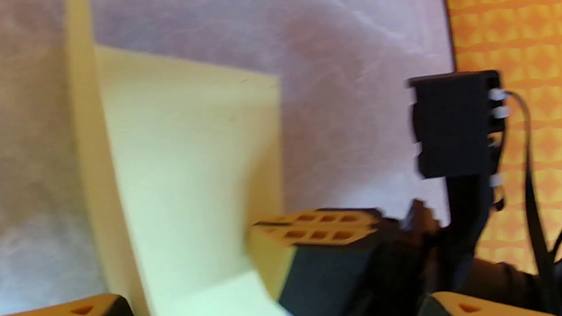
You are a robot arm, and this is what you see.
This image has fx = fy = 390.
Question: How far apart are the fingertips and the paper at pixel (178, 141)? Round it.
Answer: Roughly 4 in.

